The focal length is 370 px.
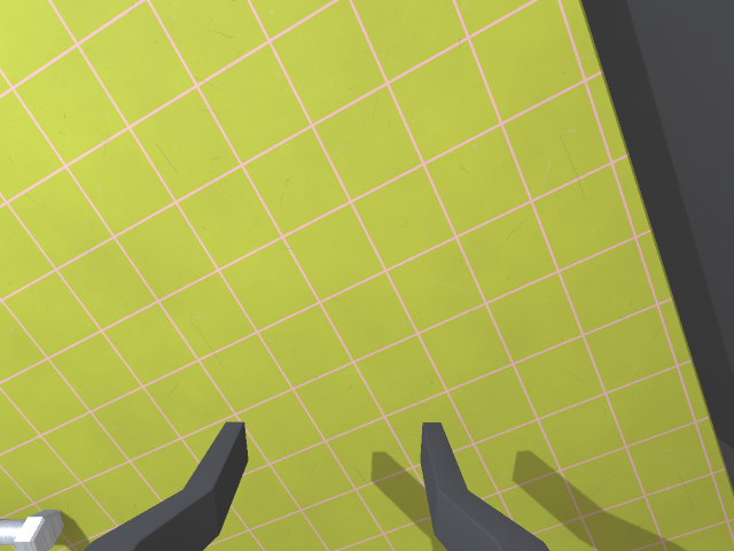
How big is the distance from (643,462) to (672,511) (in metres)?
0.04

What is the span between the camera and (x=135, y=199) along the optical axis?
16.0cm

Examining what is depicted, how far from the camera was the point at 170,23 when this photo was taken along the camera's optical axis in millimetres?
142

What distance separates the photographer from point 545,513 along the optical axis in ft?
0.65

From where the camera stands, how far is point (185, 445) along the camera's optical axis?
7.66 inches

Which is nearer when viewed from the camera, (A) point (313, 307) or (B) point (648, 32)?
(A) point (313, 307)

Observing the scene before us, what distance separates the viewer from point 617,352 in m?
0.17

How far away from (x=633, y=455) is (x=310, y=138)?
8.65 inches

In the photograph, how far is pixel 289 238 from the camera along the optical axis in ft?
0.53

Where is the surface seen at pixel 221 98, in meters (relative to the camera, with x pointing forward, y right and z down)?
(0.148, -0.058, -0.071)

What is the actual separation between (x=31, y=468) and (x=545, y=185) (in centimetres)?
30.0

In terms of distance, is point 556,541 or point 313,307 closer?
point 313,307

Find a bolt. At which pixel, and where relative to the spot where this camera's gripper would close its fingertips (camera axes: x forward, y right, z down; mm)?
(32, 530), offset (62, -165, 75)

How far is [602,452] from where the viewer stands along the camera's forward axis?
18.7cm

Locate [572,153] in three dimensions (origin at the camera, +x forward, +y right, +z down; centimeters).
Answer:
(14.9, 8.4, -5.0)

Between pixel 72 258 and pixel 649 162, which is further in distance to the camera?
pixel 649 162

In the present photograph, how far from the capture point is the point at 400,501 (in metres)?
0.20

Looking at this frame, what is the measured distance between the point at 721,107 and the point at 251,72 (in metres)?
0.33
